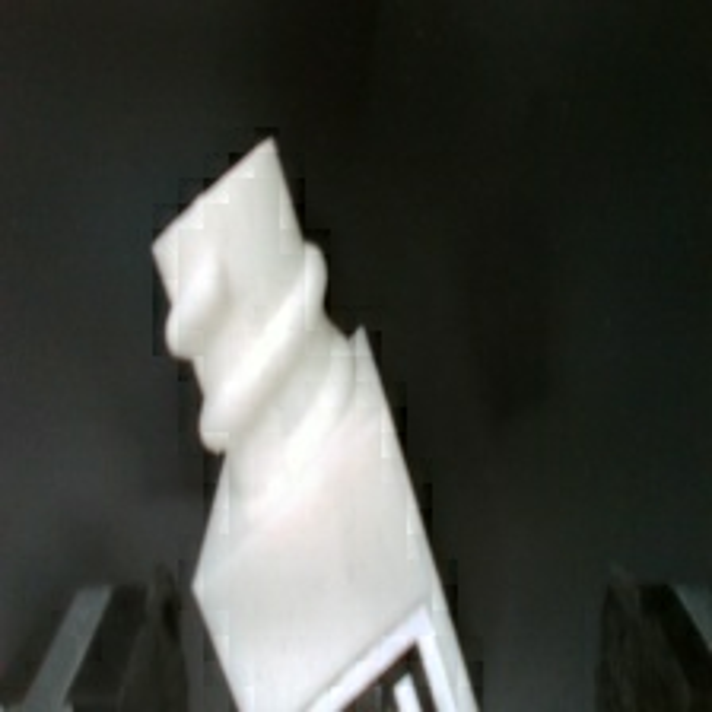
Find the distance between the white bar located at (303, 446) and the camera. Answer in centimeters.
Approximately 7.6 cm.
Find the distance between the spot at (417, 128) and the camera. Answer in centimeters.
Approximately 9.5 cm.
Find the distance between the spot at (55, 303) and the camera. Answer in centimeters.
Approximately 9.1 cm.
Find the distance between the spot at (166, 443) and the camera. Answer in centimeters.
Approximately 9.7 cm.
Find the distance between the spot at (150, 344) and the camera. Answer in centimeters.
Approximately 9.4 cm.
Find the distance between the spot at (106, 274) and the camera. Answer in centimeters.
Approximately 9.2 cm.
